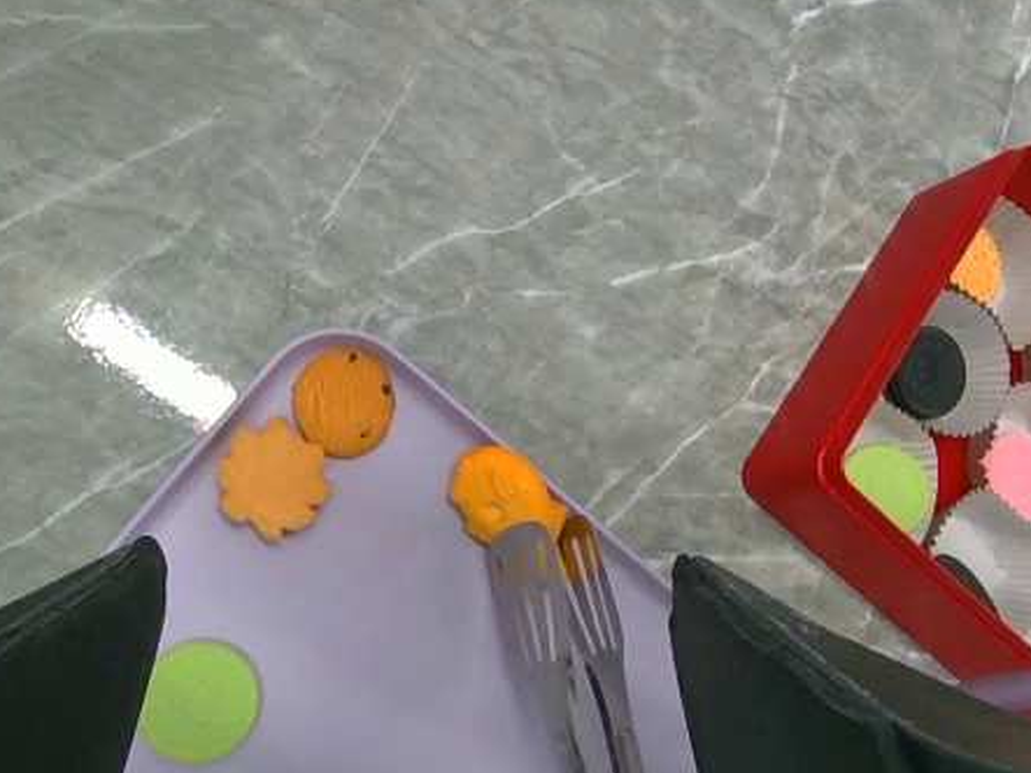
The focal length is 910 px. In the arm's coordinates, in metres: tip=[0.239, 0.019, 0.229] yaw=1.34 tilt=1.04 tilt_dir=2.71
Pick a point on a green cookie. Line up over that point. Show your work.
Green cookie: at (203, 701)
Where the gripper would land: (264, 576)
Error right in the image ≈ -0.021 m
Error up in the image ≈ -0.047 m
Image right, in the arm's axes = (cos(yaw), sin(yaw)) = (cos(1.34), sin(1.34)) = (0.229, 0.973)
Image up, in the arm's axes = (-sin(yaw), cos(yaw)) = (-0.973, 0.229)
Move = error right · image right + error up · image up = -0.021 · (0.229, 0.973) + (-0.047) · (-0.973, 0.229) = (0.041, -0.031) m
New position = tip + move = (0.239, 0.019) + (0.041, -0.031) = (0.280, -0.012) m
Distance to move = √(0.041² + (-0.031)²) = 0.051 m
Already lined up (within 0.02 m)? 0.051 ≥ 0.02, so no
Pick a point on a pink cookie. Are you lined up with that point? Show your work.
Pink cookie: at (1020, 473)
Where the gripper would land: (264, 576)
Error right in the image ≈ 0.368 m
Error up in the image ≈ 0.054 m
Image right, in the arm's axes = (cos(yaw), sin(yaw)) = (cos(1.34), sin(1.34)) = (0.229, 0.973)
Image up, in the arm's axes = (-sin(yaw), cos(yaw)) = (-0.973, 0.229)
Move = error right · image right + error up · image up = 0.368 · (0.229, 0.973) + 0.054 · (-0.973, 0.229) = (0.032, 0.370) m
New position = tip + move = (0.239, 0.019) + (0.032, 0.370) = (0.271, 0.389) m
Distance to move = √(0.032² + 0.370²) = 0.371 m
Lined up (within 0.02 m)? 0.371 ≥ 0.02, so no
